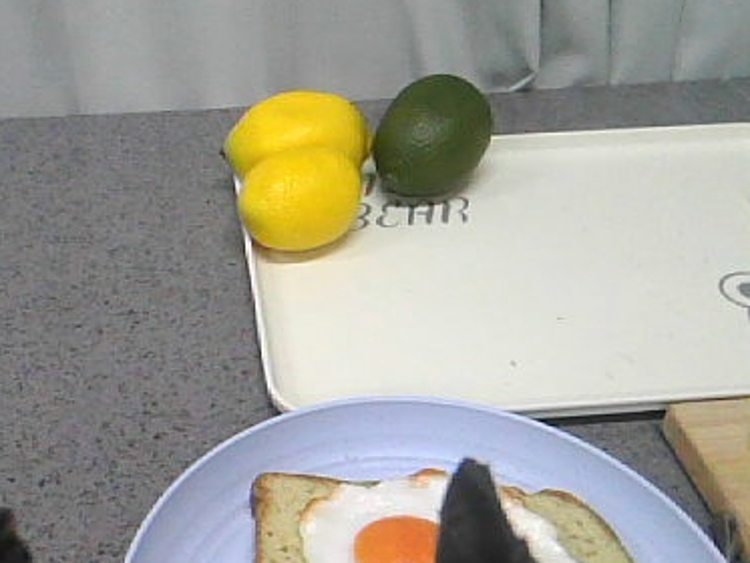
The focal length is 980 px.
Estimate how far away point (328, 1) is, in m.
0.689
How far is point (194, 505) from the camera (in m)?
0.393
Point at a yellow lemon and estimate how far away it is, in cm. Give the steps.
Location: (298, 198)
Endpoints: (238, 199), (358, 199)
Apparent span = 358 - 238 = 120 px
True span ~ 6.8 cm
Depth = focal length * true span / apparent span = 980 * 6.8 / 120 = 55.5 cm
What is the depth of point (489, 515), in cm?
10.8
